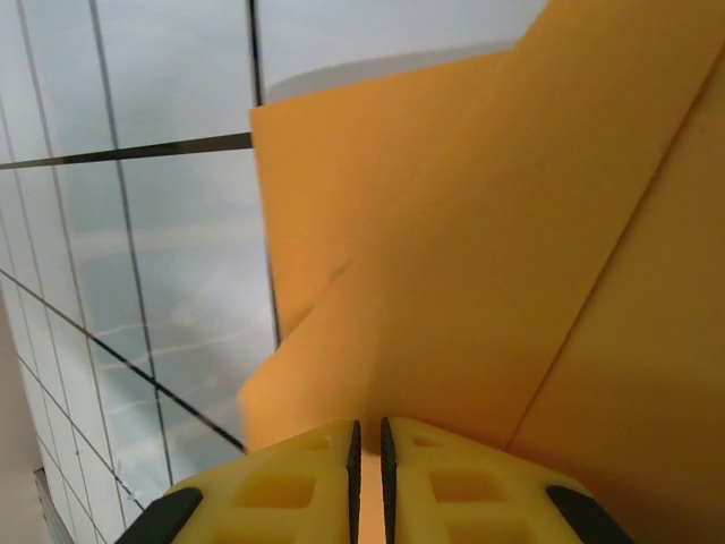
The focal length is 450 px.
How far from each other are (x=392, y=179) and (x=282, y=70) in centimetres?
4.2

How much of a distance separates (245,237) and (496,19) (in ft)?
0.274

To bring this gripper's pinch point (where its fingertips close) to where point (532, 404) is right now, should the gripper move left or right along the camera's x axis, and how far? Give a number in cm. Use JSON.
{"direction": "right", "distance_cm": 2.5}

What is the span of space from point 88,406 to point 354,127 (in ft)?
1.015

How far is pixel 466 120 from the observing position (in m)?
0.068

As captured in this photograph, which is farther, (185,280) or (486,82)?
(185,280)

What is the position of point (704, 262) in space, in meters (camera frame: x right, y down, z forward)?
(0.041, -0.002, 0.053)

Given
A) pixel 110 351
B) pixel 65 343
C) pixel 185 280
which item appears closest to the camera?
pixel 185 280

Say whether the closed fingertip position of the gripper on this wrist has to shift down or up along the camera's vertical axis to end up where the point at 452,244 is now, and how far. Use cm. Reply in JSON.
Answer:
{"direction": "up", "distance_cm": 4.0}

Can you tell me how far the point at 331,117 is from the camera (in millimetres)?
89

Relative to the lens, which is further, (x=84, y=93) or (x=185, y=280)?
(x=84, y=93)

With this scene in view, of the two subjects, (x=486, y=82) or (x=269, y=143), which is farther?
(x=269, y=143)

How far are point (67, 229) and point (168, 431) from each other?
133 mm

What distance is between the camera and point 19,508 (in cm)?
62.1

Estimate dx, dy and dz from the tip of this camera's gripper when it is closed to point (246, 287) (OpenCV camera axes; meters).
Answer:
(-0.036, -0.031, 0.037)

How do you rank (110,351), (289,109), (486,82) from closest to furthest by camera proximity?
(486,82) < (289,109) < (110,351)

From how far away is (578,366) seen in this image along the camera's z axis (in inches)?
2.56

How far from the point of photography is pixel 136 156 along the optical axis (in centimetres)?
16.4

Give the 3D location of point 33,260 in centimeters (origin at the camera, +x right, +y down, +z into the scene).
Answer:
(-24.6, -1.3, 33.1)

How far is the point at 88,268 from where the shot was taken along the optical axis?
0.236 meters

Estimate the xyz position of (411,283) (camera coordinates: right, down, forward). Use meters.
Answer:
(0.009, 0.001, 0.079)

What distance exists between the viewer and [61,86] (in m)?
0.207

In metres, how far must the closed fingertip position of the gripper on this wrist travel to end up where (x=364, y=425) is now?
0.004

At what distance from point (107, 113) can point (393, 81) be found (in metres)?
0.147

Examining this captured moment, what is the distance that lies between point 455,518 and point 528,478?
1.5cm

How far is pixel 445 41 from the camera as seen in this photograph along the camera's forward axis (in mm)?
72

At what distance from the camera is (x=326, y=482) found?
65 millimetres
